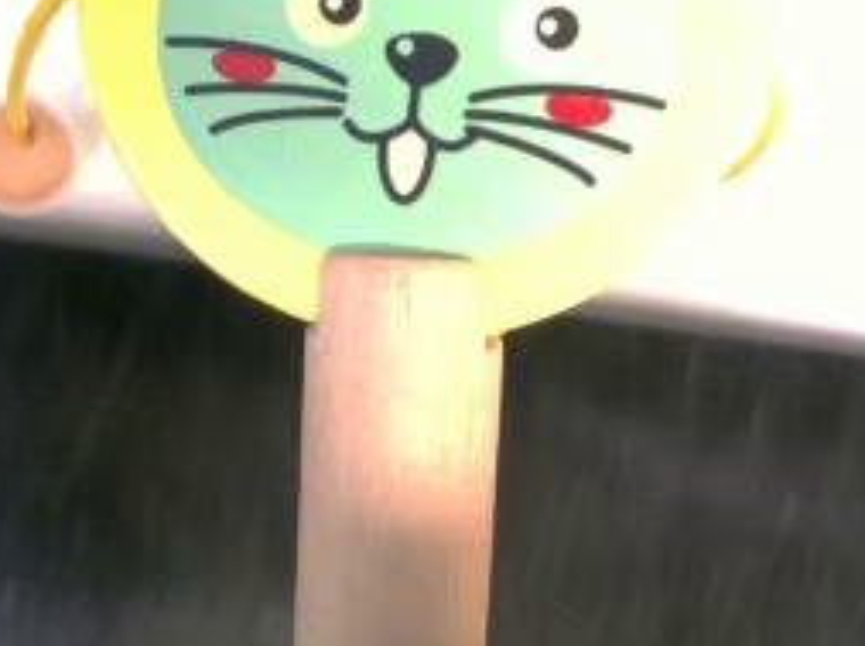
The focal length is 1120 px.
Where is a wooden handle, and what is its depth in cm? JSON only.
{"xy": [401, 353], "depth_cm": 8.4}
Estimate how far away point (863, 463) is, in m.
0.268
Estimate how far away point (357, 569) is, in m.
0.084
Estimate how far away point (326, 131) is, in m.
0.082
